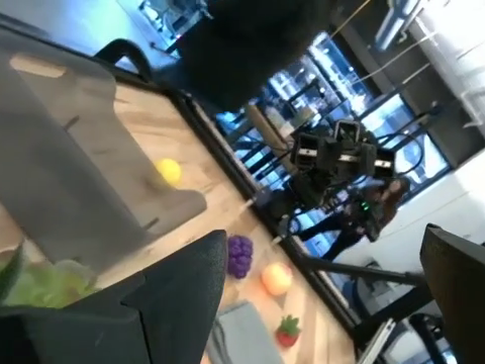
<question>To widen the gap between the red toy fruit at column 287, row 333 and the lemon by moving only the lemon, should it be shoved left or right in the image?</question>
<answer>left</answer>
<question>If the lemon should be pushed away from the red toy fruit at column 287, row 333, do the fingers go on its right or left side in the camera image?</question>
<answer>right</answer>
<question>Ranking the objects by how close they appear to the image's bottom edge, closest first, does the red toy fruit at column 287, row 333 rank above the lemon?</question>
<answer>yes</answer>
